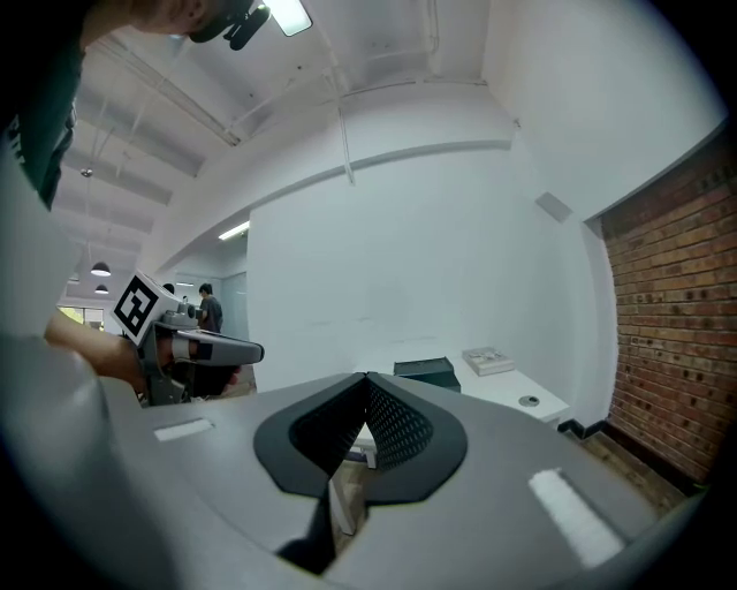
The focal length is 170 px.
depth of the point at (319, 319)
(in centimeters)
108.8 cm or so.

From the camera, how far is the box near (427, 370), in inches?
That's 25.5 in.

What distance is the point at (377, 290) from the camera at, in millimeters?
Approximately 1012 mm.

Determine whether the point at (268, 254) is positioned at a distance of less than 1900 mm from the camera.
Yep.

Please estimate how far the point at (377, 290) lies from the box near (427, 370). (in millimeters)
About 522 mm, straight-line.

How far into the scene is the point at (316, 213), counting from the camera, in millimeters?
About 1161 mm.

